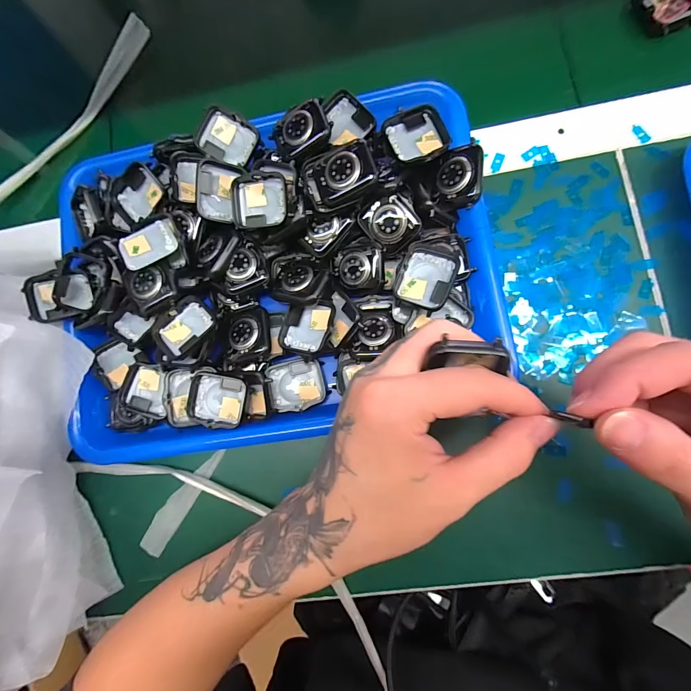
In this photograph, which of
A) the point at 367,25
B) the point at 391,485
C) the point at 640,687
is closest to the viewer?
the point at 391,485

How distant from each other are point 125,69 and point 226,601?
0.443 metres

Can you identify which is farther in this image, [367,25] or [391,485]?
[367,25]

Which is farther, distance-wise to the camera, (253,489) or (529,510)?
(253,489)

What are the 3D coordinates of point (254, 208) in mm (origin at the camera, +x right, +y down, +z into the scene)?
(-69, -103, 257)

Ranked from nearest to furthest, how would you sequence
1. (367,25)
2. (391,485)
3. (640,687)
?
(391,485) → (640,687) → (367,25)

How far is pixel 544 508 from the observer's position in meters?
0.249

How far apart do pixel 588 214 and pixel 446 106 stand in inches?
5.34

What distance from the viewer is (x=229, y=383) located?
25.4 centimetres

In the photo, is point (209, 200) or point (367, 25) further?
point (367, 25)

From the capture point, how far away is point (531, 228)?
0.871 feet

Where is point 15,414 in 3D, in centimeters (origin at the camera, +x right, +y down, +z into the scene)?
(-22.8, 4.8, 23.7)

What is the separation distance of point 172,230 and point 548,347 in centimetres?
29.3

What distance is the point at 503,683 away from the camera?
0.248 m

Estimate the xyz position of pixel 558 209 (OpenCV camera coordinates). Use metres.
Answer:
(0.164, -0.105, 0.263)

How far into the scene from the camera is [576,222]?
26.2cm

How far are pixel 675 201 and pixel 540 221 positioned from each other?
0.095 m

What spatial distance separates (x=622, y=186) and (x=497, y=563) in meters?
0.299

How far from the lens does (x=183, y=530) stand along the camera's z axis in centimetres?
27.1

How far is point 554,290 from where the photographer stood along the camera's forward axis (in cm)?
25.8

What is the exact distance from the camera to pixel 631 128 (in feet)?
0.867

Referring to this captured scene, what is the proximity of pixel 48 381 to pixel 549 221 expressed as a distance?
40.1 cm

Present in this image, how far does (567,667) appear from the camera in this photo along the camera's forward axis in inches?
10.64
